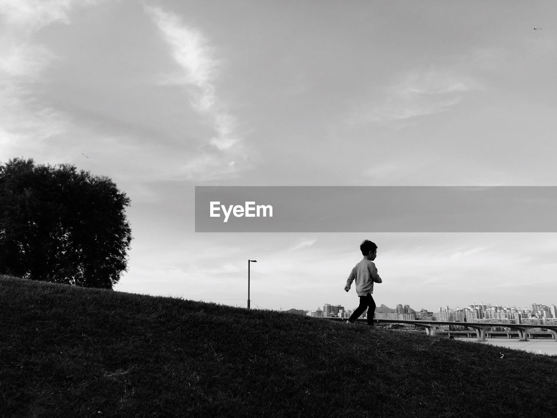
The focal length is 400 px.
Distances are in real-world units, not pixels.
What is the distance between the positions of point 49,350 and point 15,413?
5.57ft

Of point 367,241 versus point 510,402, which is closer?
point 510,402

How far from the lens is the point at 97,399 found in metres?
5.78

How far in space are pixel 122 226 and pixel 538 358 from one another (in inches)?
1098

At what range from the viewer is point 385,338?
31.8 feet

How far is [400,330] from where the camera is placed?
11539mm

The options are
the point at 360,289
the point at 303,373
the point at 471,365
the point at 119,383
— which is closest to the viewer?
the point at 119,383

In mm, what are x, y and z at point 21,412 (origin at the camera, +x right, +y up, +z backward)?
(-3400, -2692, -5324)

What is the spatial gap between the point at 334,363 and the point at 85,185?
26.9 meters

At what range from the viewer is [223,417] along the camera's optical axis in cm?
575

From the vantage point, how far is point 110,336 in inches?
303

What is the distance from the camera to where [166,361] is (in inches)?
278

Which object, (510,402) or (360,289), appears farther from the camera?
(360,289)

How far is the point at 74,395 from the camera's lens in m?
5.80

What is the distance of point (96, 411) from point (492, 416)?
20.2 feet

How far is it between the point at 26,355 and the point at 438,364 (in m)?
7.75

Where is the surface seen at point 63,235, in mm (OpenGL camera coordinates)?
(-15023, -1838, -28094)

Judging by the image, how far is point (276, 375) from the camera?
23.5ft

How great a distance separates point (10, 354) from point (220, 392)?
11.6 ft

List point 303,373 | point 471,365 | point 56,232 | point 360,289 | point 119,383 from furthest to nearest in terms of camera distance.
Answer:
1. point 56,232
2. point 360,289
3. point 471,365
4. point 303,373
5. point 119,383

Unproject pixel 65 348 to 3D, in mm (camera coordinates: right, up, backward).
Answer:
(-3707, -2430, -6988)

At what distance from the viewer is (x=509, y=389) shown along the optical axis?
770 centimetres
